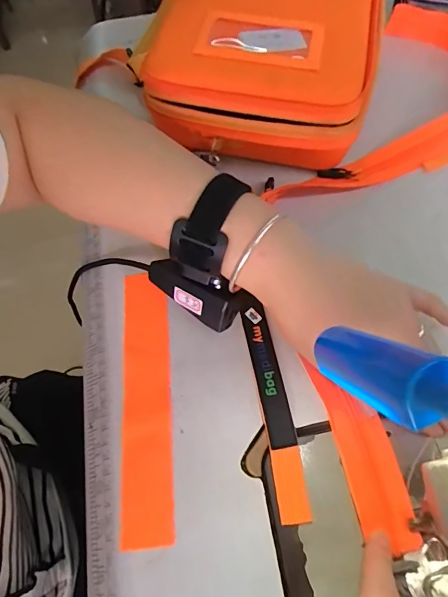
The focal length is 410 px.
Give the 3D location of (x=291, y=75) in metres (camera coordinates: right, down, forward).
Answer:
(0.052, -0.170, 0.310)

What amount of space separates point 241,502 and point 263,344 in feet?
0.34

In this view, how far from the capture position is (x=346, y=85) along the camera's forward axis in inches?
12.46

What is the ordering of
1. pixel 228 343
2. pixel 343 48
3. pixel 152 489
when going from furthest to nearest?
pixel 343 48, pixel 228 343, pixel 152 489

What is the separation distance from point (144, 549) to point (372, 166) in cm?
34.7

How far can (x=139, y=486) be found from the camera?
0.27 metres

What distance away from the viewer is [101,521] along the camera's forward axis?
10.65 inches

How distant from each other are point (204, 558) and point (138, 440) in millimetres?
83

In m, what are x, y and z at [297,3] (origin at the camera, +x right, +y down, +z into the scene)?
(0.070, -0.278, 0.385)

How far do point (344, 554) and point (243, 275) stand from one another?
0.588ft

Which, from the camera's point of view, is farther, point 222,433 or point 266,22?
point 266,22

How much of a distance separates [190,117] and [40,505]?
37.7 centimetres

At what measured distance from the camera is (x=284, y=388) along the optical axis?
27.9cm

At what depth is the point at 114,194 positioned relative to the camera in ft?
0.96

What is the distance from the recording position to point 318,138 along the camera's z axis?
1.080 ft

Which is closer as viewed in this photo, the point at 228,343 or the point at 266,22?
the point at 228,343

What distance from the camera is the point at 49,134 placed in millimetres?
264

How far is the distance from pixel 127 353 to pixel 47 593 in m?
0.22

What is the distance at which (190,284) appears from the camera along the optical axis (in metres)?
0.29

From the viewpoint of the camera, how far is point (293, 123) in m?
0.33

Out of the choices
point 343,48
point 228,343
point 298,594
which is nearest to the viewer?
point 298,594

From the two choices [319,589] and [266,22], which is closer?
[319,589]

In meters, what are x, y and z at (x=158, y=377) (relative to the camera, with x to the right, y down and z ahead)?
(-0.048, 0.058, 0.297)
